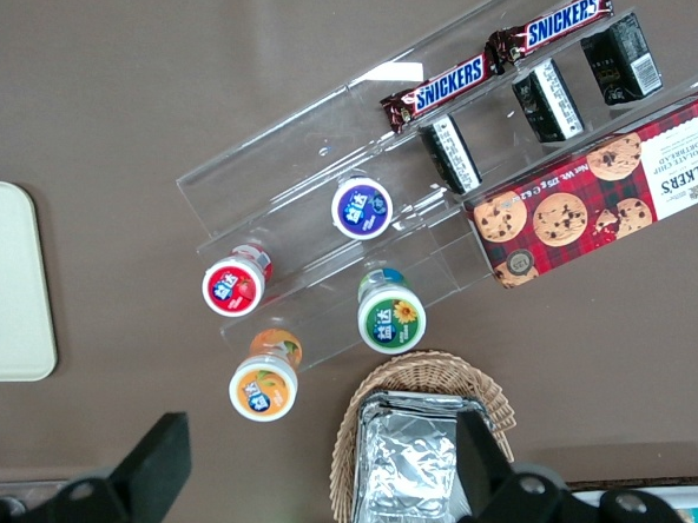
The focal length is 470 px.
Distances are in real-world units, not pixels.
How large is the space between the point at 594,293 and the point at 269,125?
1.523 feet

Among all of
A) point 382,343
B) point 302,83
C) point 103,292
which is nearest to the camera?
point 382,343

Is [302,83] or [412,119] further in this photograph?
[302,83]

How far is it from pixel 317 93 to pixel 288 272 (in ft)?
0.725

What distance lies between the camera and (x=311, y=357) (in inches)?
21.71

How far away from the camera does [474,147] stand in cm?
56.4

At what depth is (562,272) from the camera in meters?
0.598

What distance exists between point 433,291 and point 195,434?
1.248 feet

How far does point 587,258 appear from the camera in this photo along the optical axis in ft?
1.948

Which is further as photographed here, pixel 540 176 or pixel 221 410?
pixel 221 410

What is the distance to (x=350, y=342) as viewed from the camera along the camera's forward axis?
56.7 cm

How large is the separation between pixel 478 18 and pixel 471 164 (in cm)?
22.8

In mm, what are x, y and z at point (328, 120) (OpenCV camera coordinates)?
(-25, -168, 556)

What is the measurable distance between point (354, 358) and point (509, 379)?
0.213 meters

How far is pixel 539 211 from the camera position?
0.386 metres

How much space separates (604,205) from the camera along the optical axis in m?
0.384

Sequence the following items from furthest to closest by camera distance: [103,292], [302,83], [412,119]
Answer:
[103,292]
[302,83]
[412,119]

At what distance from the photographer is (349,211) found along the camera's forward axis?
389 mm

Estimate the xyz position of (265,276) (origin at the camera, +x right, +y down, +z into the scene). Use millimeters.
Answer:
(-85, 15, 481)

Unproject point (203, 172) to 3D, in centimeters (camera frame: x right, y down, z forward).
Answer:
(-17.5, -10.8, 56.7)

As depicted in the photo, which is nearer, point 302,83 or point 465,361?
point 302,83

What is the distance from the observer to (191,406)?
0.642 metres

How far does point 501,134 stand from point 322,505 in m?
0.557
